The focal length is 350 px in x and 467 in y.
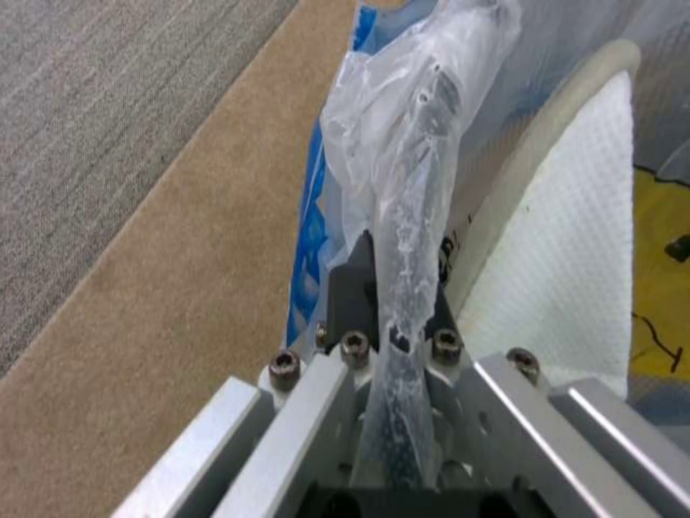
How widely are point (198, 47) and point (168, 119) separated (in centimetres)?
12.6

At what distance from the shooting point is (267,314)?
1.376 feet

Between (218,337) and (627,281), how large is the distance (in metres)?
0.378

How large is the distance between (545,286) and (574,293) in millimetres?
11

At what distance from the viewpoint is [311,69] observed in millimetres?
575

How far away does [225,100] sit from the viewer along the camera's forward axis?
0.536 m

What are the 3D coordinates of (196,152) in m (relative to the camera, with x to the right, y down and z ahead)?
(-0.215, -0.118, 0.495)

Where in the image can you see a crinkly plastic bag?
(402,180)

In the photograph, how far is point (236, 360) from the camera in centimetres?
39.6

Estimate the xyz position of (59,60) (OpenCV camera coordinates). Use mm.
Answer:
(-456, -240, 542)

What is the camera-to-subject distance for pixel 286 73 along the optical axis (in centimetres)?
56.8

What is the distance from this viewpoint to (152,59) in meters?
0.560

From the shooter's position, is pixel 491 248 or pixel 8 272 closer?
pixel 491 248

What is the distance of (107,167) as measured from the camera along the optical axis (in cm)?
48.0

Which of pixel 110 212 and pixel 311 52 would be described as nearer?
pixel 110 212

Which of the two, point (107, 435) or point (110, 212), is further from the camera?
point (110, 212)

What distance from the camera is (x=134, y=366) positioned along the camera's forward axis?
0.385 metres

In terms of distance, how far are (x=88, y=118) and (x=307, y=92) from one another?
328mm
